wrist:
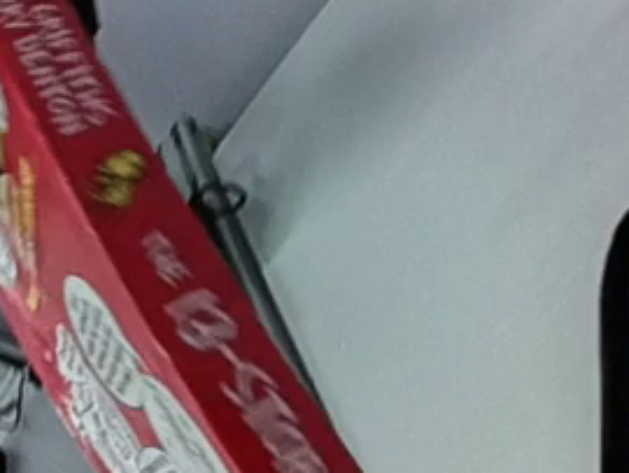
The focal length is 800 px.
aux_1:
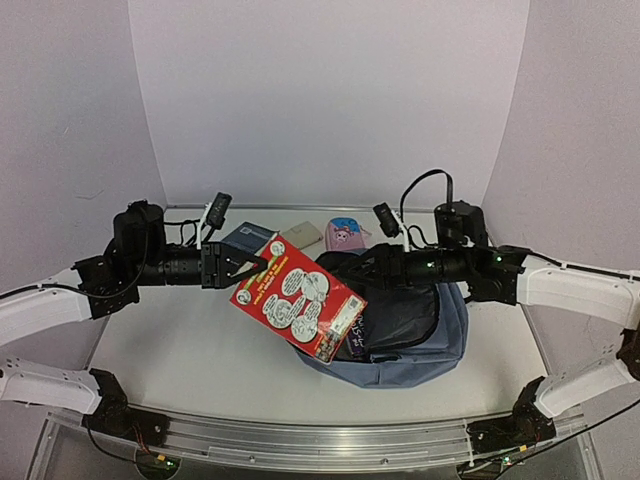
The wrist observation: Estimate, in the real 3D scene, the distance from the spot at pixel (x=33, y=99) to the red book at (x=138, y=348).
The direct distance between the spot at pixel (x=33, y=99) and the red book at (x=138, y=348) works out to 4.3 cm.
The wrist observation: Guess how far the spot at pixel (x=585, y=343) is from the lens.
Measured from the camera, the spot at pixel (x=585, y=343) is 36.1 cm away.
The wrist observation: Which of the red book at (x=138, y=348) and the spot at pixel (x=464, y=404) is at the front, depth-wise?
Measured from the camera, the closer of the red book at (x=138, y=348) and the spot at pixel (x=464, y=404) is the red book at (x=138, y=348).
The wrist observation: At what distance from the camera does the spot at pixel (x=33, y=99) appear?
The distance from the camera to the spot at pixel (x=33, y=99) is 12.2 cm.
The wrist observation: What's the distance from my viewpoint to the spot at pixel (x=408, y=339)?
The estimated depth of the spot at pixel (x=408, y=339) from the camera is 45.4 cm.
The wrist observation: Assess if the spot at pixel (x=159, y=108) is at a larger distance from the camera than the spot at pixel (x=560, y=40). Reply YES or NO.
YES
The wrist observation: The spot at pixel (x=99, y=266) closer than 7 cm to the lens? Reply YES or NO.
NO
